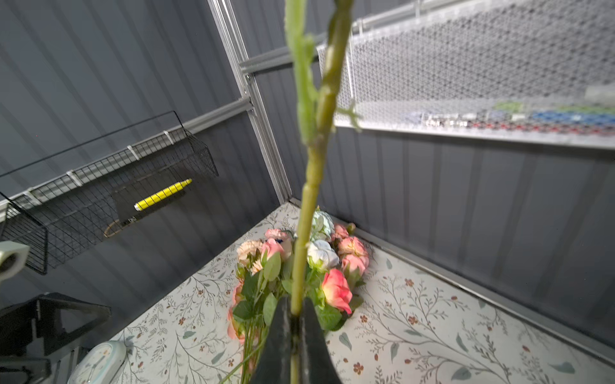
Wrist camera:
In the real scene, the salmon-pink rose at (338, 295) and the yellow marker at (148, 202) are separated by 43.5 cm, point to point.
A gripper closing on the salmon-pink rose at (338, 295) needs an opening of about 4.9 cm.
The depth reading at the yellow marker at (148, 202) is 46.6 cm.
